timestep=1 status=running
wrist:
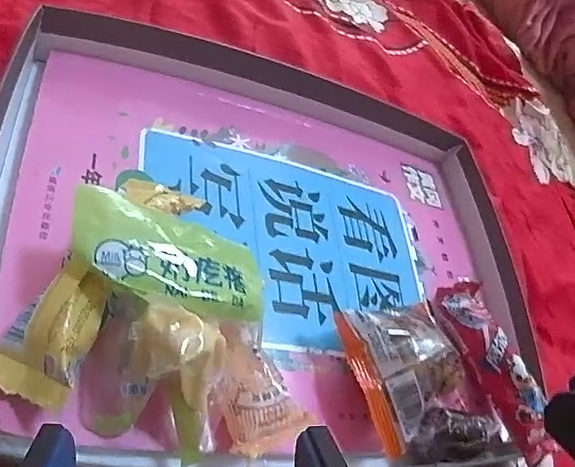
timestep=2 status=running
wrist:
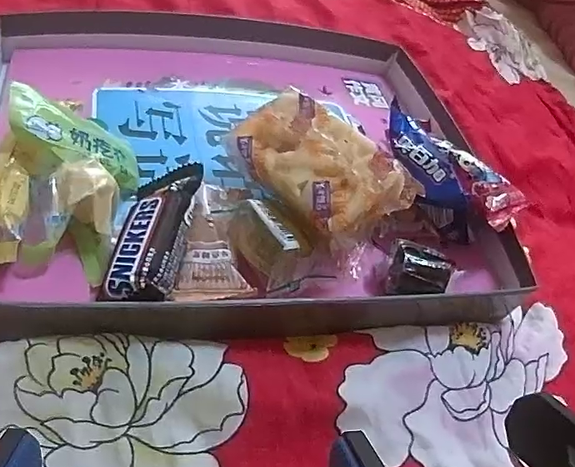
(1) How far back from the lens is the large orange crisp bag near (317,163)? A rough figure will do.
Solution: around 23 centimeters
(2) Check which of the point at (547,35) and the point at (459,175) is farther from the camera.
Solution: the point at (547,35)
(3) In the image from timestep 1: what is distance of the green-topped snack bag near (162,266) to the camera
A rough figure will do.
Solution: around 17 centimeters
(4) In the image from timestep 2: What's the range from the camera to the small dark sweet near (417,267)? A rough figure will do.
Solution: around 25 centimeters
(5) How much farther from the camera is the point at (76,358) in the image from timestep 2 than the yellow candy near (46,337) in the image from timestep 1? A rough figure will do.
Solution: 3 centimeters
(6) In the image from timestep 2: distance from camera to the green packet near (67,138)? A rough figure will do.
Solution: around 22 centimeters
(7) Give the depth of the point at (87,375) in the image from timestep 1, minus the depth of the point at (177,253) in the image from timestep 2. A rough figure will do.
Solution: -5 centimeters
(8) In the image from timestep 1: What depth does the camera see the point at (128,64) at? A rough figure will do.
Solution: around 27 centimeters
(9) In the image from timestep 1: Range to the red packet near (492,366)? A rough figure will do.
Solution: around 26 centimeters
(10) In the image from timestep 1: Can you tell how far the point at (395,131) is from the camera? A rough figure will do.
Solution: around 35 centimeters
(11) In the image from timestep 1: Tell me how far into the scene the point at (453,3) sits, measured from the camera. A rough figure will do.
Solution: around 54 centimeters
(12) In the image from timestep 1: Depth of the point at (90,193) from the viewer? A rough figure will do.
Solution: around 17 centimeters
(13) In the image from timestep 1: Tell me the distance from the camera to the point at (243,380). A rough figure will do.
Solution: around 18 centimeters
